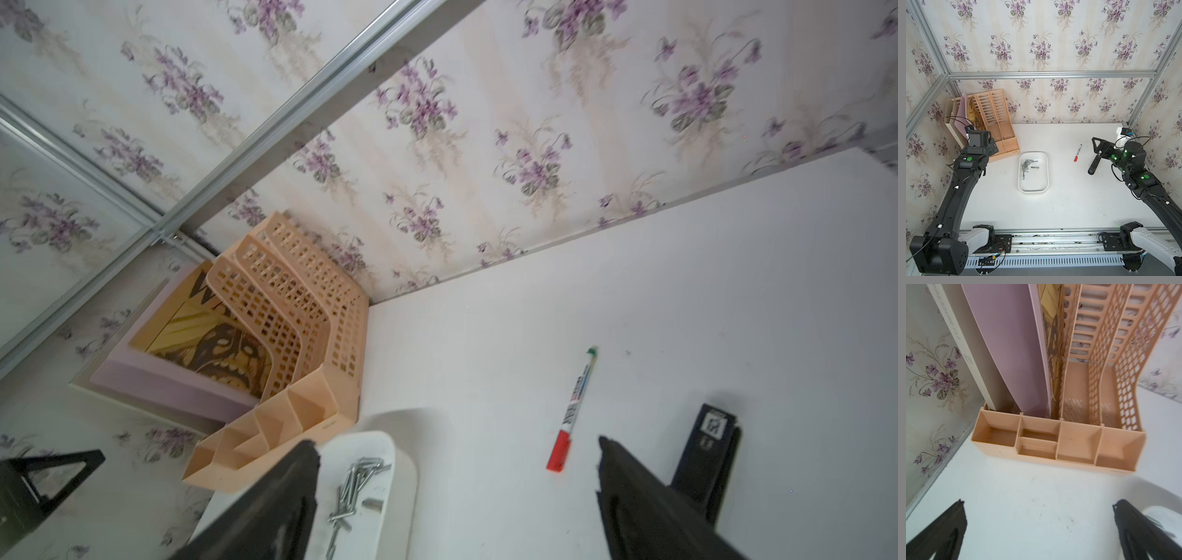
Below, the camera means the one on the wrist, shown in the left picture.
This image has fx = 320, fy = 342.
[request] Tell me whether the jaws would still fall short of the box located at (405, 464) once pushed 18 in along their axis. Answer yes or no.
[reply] no
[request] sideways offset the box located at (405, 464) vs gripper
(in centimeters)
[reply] left: 5.9 cm
